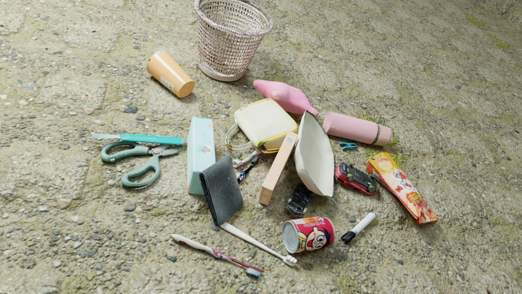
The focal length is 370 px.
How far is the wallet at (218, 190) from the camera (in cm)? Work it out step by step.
Edge pixels: (213, 164), (228, 219)
True size across the line of sight ≈ 11.8 cm
Apparent size = √((228 − 213)² + (219 − 164)²) = 57 px
Depth = focal length × true size / apparent size = 370 × 11.8 / 57 = 76.6 cm
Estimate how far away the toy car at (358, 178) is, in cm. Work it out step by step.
Edge pixels: (336, 168), (377, 191)
True size across the line of sight ≈ 12.0 cm
Apparent size = √((377 − 336)² + (191 − 168)²) = 47 px
Depth = focal length × true size / apparent size = 370 × 12.0 / 47 = 94.5 cm
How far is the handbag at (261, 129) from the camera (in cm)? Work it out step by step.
Edge pixels: (229, 129), (297, 129)
True size across the line of sight ≈ 17.3 cm
Apparent size = 297 − 229 = 68 px
Depth = focal length × true size / apparent size = 370 × 17.3 / 68 = 94.1 cm
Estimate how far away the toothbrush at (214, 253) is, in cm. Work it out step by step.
Edge pixels: (171, 236), (260, 274)
True size across the line of sight ≈ 18.4 cm
Apparent size = √((260 − 171)² + (274 − 236)²) = 97 px
Depth = focal length × true size / apparent size = 370 × 18.4 / 97 = 70.2 cm
